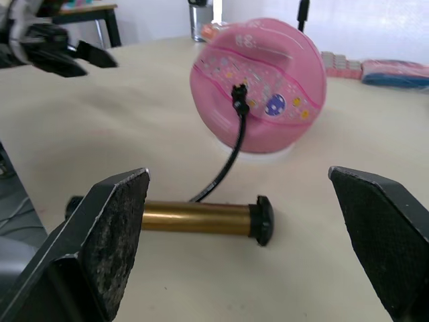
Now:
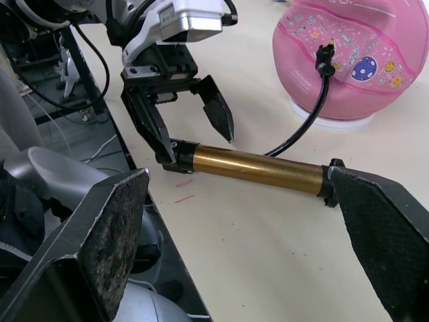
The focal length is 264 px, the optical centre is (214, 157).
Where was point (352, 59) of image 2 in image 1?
[264, 96]
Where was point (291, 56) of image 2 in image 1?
[209, 95]
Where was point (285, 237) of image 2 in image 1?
[221, 288]
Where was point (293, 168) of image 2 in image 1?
[221, 210]
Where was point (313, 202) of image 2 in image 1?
[246, 243]
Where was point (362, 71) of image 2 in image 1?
[274, 107]
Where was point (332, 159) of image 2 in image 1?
[258, 197]
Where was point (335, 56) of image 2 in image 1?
[249, 93]
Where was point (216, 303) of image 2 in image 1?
out of view
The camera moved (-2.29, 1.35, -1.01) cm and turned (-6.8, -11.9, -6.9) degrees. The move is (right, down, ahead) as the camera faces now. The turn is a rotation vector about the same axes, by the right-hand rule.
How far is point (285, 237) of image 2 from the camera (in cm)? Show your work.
Match in image 1: (221, 288)
Lens distortion: small
Without the rotation = (221, 288) rotated by (6.8, 11.9, 6.9) degrees = (261, 256)
Disparity in x = 261 - 285 = -24 px
Pixels from centre = 261 - 214 = 47 px
Depth = (focal length × move right - pixels from centre × move ahead) / disparity = (264 × (-2.29) - 47 × (-1.01)) / (-24) = (-604.56 - (-47.47)) / (-24) = -557.09 / (-24) = 23.2 cm
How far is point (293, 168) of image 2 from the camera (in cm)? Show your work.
Match in image 1: (221, 210)
Lens distortion: small
Without the rotation = (221, 210) rotated by (6.8, 11.9, 6.9) degrees = (272, 183)
Disparity in x = 272 - 293 = -21 px
Pixels from centre = 272 - 214 = 58 px
Depth = (focal length × move right - pixels from centre × move ahead) / disparity = (264 × (-2.29) - 58 × (-1.01)) / (-21) = (-604.56 - (-58.58)) / (-21) = -545.98 / (-21) = 26.0 cm
